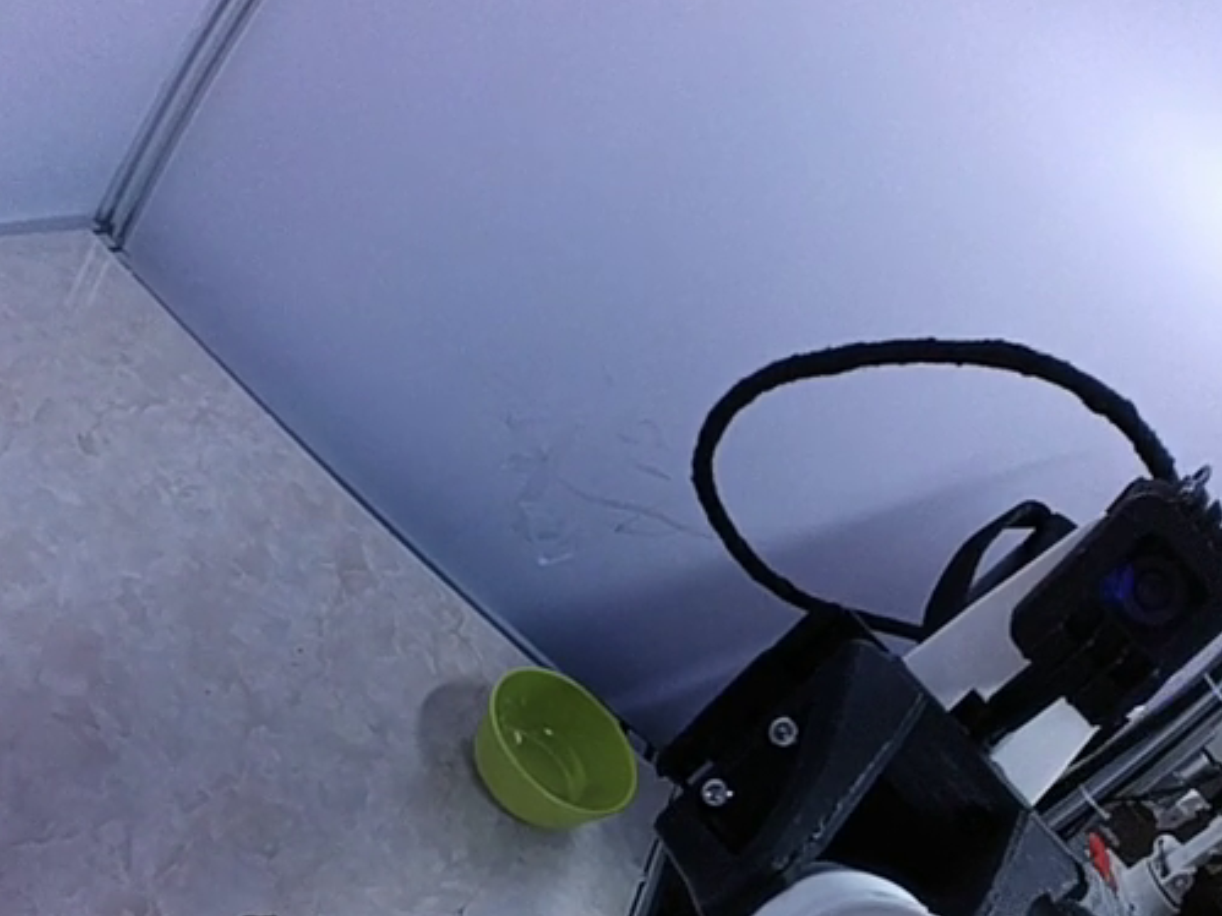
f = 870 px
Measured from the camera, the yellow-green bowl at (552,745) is 582 mm away.
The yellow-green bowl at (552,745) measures 108 mm across.
